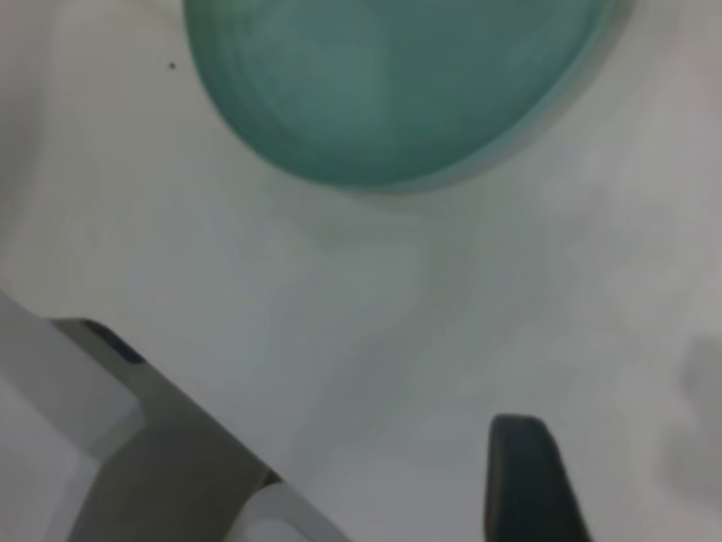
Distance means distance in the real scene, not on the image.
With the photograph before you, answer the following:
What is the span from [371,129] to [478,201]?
0.055 m

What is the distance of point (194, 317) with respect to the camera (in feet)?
1.294

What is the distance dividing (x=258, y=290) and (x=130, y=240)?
83 mm

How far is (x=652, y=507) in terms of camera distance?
0.966 feet

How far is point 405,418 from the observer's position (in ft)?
1.115

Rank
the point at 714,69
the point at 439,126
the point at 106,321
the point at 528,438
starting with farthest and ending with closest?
1. the point at 106,321
2. the point at 439,126
3. the point at 714,69
4. the point at 528,438

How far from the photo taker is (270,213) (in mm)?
376

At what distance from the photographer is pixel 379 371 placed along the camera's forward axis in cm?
34.7

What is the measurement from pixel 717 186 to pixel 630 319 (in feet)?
0.177

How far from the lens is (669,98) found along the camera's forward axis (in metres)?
0.296

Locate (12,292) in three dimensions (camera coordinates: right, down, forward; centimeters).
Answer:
(-19.4, 1.2, 45.8)

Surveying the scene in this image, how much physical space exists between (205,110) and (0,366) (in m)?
0.714

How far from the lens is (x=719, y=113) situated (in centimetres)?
28.9

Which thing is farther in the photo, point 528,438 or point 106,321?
point 106,321

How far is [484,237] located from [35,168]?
262 mm

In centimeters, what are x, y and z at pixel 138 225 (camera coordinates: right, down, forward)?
(-11.2, -2.3, 41.3)

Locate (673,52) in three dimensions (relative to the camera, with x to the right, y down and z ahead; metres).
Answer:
(0.110, -0.077, 0.296)

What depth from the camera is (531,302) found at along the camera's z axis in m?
0.317

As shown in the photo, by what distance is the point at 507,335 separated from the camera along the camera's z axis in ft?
1.053

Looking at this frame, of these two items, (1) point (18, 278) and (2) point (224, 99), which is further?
(1) point (18, 278)

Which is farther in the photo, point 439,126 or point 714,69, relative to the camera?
point 439,126

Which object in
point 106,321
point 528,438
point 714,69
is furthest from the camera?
point 106,321

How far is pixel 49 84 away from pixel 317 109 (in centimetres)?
18.0
